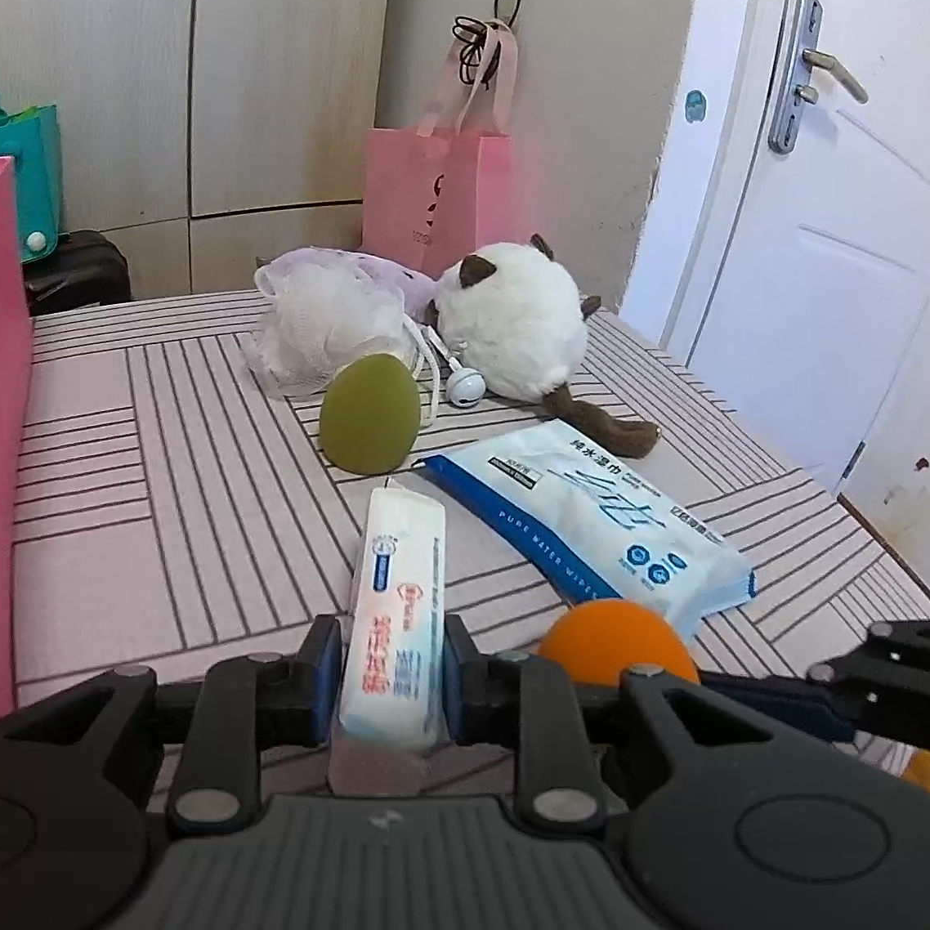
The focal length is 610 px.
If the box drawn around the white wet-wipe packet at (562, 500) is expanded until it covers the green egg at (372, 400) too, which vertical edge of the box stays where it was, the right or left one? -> right
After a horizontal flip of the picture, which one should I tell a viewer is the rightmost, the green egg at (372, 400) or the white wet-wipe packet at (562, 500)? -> the green egg
